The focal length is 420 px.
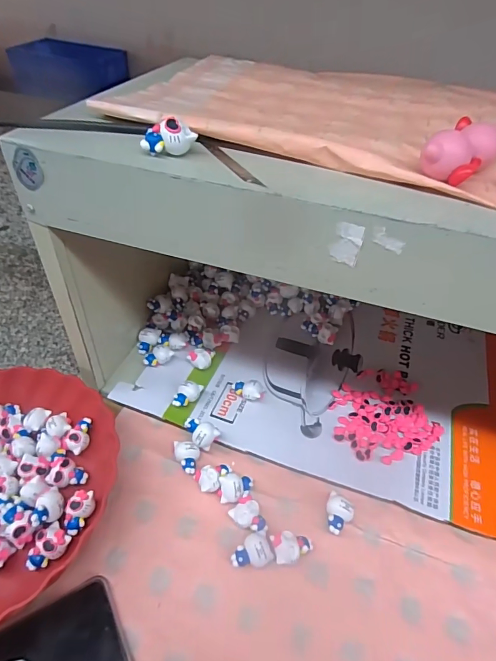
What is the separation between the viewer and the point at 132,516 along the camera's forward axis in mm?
384

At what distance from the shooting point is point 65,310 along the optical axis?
37.4 centimetres

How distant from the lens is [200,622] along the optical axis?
1.064ft

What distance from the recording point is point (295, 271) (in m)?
0.268

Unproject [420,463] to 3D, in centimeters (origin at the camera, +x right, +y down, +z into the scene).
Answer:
(17.2, 13.3, 41.3)

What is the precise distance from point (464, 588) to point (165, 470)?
0.282 meters

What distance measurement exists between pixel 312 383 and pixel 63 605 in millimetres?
311

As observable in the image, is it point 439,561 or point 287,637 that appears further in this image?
point 439,561

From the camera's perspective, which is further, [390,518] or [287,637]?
[390,518]

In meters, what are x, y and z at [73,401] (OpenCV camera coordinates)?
(-0.182, 0.074, 0.434)

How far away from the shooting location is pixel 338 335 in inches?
21.27

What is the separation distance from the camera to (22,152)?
27.6 cm

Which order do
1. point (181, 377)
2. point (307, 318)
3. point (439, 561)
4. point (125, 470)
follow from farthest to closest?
point (307, 318) > point (181, 377) > point (125, 470) > point (439, 561)

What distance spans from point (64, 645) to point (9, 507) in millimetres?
117

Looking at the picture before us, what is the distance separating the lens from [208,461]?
418 millimetres

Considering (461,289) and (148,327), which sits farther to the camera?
(148,327)

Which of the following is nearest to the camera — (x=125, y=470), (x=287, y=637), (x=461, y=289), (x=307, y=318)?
(x=461, y=289)

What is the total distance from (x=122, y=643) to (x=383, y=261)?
33.1 cm

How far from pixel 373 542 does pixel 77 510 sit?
259mm

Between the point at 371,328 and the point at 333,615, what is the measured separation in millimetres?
336

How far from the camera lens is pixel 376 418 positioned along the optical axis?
1.464 feet

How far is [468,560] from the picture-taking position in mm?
365

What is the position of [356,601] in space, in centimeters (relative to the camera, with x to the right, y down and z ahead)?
(8.8, 22.0, 33.8)
